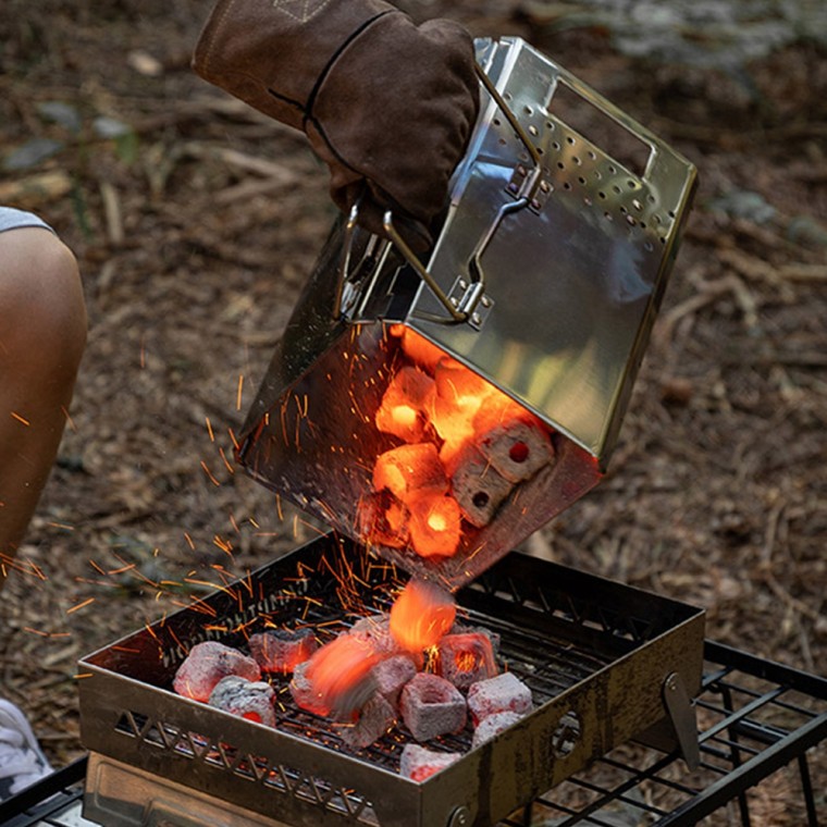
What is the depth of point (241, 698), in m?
2.55
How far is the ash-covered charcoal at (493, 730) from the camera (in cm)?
254.1
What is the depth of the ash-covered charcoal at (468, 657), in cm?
266.8
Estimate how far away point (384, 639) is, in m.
2.68
